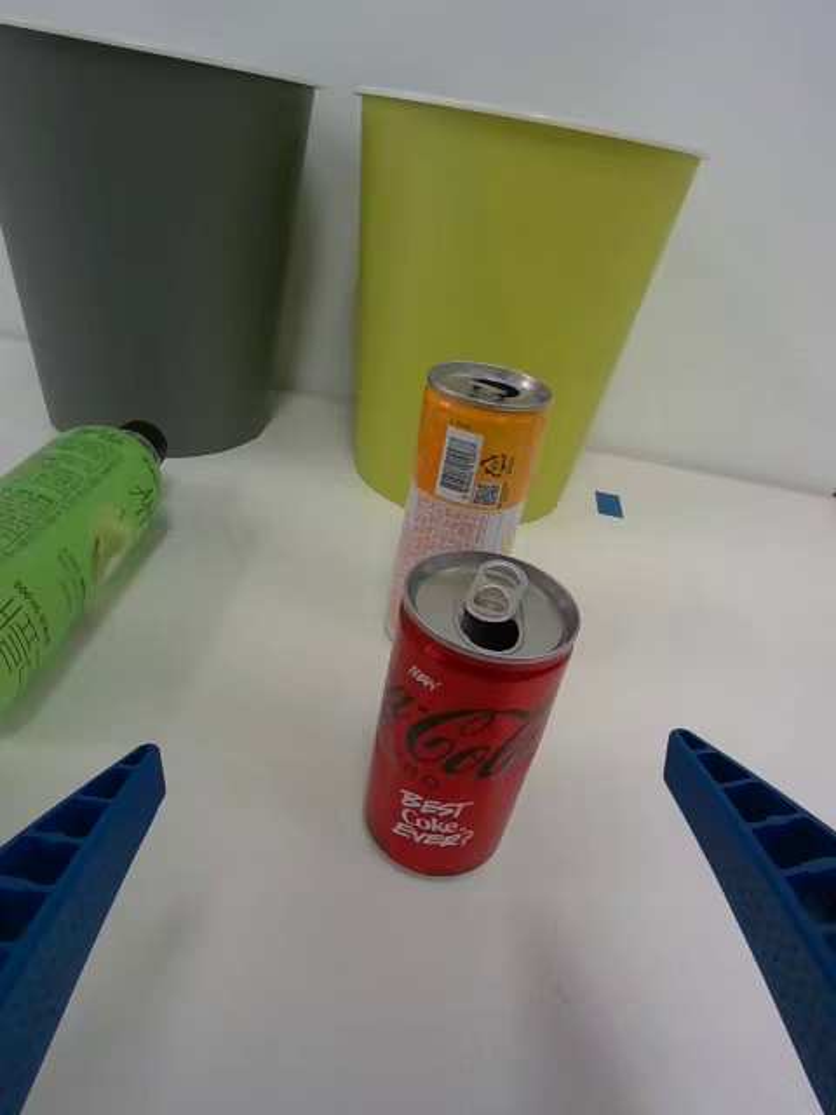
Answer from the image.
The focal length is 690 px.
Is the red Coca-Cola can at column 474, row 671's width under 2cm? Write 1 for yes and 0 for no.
0
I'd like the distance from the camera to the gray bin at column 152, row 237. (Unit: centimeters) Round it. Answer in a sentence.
The z-distance from the camera to the gray bin at column 152, row 237 is 38cm.
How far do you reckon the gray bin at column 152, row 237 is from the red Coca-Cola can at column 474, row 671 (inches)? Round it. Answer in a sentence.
The estimated distance from the red Coca-Cola can at column 474, row 671 to the gray bin at column 152, row 237 is 13in.
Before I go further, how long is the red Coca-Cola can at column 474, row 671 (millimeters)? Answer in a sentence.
From one end to the other, the red Coca-Cola can at column 474, row 671 is roughly 111mm.
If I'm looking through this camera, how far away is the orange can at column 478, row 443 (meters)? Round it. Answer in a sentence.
The orange can at column 478, row 443 has a depth from the camera of 0.27m.
